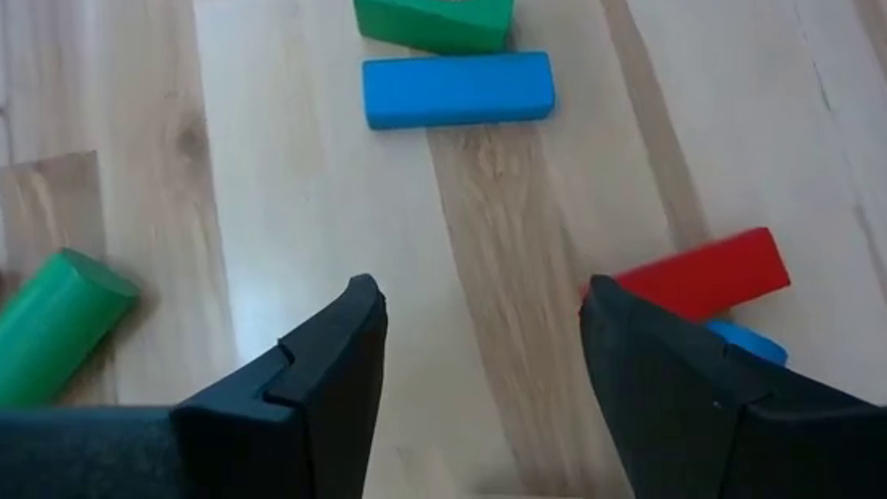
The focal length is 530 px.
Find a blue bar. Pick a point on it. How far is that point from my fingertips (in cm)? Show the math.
Where the fingertips would meet: pixel (481, 304), depth ≈ 11.0 cm
Blue bar: pixel (425, 92), depth ≈ 20.4 cm
Forward = object depth − fingertip depth = 20.4 − 11.0 = 9.4 cm
Right of the fingertips ≈ -1.3 cm
Down from the fingertips ≈ -6.6 cm
Total distance = √(forward² + right² + down²) = √(9.4² + (-1.3)² + (-6.6)²) = 11.6 cm
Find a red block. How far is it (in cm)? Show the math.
Pixel: (724, 273)
Edges: (693, 251), (715, 315)
Span in the image = √((715 − 693)² + (315 − 251)²) = 68 px
Physical span ≈ 2.5 cm
Distance = focal length × physical span ÷ span in the image = 530 × 2.5 ÷ 68 = 19.5 cm
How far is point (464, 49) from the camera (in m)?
0.214
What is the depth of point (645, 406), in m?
0.078
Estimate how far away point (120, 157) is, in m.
0.207
